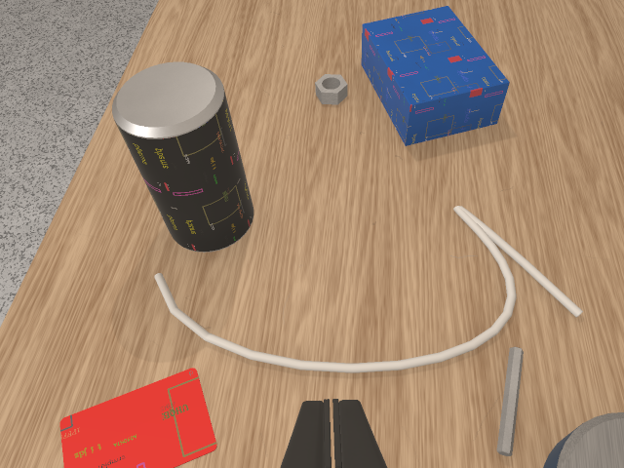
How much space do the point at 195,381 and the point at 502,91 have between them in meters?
0.317

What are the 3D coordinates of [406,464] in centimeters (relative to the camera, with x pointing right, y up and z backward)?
(5.3, -12.9, -28.6)

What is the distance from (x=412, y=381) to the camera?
31.3 cm

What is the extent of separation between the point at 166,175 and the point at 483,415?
0.235 metres

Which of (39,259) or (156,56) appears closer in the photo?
(39,259)

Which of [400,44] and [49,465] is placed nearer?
[49,465]

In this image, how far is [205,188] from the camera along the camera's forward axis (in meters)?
0.321

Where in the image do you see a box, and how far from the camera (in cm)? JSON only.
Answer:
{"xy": [432, 75], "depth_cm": 41.1}

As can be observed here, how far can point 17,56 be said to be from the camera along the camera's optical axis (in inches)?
76.39

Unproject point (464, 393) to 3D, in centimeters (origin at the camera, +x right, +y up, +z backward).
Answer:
(9.2, -9.6, -30.7)

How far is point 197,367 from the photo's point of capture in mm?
327

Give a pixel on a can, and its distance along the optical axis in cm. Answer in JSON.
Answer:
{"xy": [186, 153], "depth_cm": 29.4}

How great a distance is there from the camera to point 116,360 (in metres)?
0.333

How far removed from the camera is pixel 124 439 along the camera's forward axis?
0.993 feet

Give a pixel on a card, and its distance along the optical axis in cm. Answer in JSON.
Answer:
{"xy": [141, 427], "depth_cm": 30.6}

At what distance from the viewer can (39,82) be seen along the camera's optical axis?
6.023ft

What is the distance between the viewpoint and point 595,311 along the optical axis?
0.332 meters

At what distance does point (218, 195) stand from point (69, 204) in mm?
159

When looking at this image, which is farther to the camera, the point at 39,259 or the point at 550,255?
the point at 39,259

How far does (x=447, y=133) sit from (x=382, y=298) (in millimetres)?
166

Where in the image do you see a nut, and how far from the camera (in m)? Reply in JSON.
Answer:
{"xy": [331, 89], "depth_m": 0.477}
